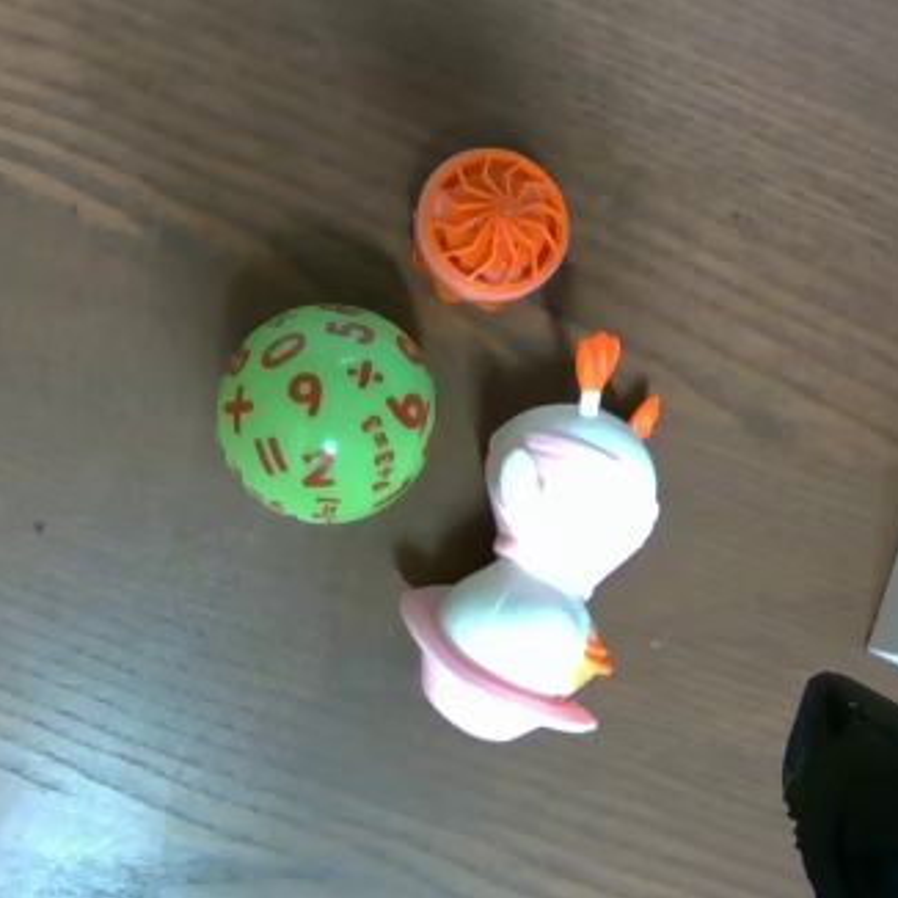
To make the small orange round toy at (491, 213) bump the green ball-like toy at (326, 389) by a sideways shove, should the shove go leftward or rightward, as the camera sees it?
Leftward.
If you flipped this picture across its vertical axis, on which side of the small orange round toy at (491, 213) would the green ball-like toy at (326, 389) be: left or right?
Right.
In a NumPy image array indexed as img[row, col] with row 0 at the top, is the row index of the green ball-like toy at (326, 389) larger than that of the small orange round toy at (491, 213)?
Yes.
